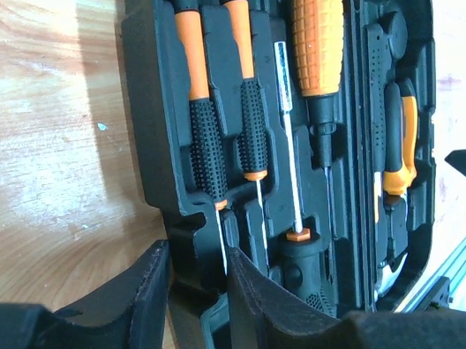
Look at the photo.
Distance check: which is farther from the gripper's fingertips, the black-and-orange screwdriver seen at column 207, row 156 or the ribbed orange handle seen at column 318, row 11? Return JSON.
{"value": "ribbed orange handle"}
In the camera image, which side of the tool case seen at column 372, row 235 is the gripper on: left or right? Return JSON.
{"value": "left"}
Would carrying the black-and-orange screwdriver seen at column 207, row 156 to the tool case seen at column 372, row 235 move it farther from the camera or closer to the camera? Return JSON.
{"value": "farther"}
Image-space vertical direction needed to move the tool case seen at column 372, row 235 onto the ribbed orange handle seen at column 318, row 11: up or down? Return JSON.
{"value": "up"}
